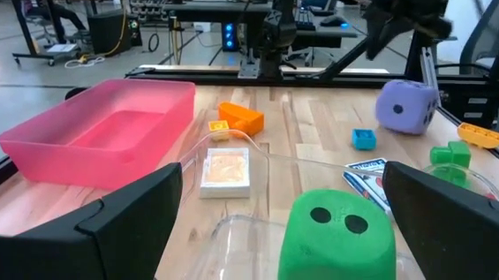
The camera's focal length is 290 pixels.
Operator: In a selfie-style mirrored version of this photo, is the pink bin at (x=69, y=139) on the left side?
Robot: No
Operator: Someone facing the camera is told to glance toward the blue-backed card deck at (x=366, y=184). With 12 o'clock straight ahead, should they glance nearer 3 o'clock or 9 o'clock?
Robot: 9 o'clock
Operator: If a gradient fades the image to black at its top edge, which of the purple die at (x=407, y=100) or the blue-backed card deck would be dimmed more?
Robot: The purple die
